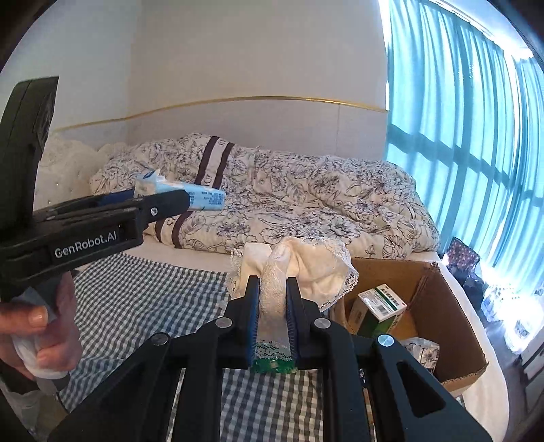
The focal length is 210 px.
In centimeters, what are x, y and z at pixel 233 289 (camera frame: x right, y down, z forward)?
(-2.2, 3.6, 11.8)

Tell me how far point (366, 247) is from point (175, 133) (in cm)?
142.0

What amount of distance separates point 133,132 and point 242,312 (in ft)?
6.218

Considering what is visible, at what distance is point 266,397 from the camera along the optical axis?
0.262m

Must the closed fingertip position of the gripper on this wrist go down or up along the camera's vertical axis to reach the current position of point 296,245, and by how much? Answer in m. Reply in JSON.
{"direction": "up", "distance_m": 0.027}

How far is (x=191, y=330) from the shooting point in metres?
0.380

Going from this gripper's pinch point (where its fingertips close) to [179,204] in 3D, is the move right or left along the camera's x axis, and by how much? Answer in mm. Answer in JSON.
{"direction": "left", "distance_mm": 63}

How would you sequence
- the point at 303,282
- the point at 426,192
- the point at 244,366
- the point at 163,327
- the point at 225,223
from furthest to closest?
the point at 426,192 → the point at 225,223 → the point at 163,327 → the point at 303,282 → the point at 244,366

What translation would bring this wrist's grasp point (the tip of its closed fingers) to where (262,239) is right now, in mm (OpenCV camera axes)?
(-28, -3, 493)

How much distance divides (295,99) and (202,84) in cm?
64.9

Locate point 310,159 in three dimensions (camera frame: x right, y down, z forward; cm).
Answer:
(18.0, -32.1, 92.8)

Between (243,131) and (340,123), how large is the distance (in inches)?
23.99

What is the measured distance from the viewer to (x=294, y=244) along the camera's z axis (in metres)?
0.122

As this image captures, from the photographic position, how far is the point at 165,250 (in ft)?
2.177

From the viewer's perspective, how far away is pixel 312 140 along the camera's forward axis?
1197mm

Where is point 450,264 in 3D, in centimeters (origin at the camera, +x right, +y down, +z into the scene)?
(156.2, 31.3, 131.5)

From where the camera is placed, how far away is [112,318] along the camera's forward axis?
36.4 centimetres

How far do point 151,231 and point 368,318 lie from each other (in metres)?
0.751

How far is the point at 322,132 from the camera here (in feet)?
3.821

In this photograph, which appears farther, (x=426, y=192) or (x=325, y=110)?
(x=426, y=192)

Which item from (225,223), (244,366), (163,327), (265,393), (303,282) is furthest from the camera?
(225,223)

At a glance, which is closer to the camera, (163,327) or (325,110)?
(163,327)

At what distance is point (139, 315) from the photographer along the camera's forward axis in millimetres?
390

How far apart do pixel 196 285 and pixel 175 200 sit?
1.429 ft

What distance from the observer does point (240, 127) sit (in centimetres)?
122.5

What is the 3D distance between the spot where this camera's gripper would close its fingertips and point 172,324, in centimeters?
37.6

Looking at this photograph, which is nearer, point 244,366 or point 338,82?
point 244,366
